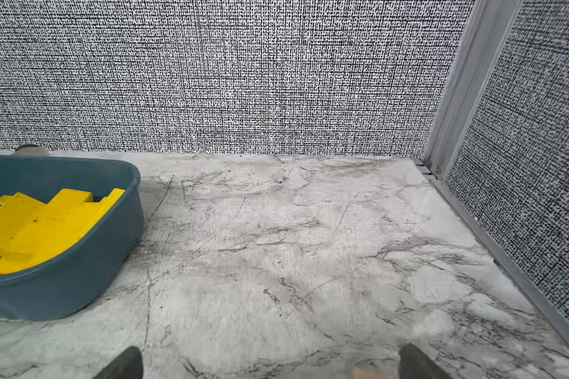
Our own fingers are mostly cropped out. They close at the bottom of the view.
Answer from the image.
The side-to-side move that centers the gripper on the dark teal plastic tub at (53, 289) is 162 mm to the left.
The dark teal plastic tub lies ahead of the gripper tips, along the gripper axis, by 86 mm.
